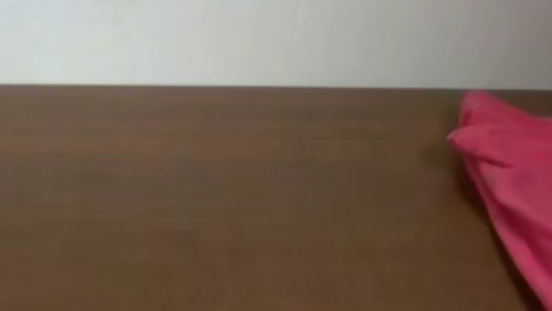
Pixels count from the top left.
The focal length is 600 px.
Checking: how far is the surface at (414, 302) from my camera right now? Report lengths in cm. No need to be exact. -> ~37 centimetres
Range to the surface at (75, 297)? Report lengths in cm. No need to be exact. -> ~34 centimetres
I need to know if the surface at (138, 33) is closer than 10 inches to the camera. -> no
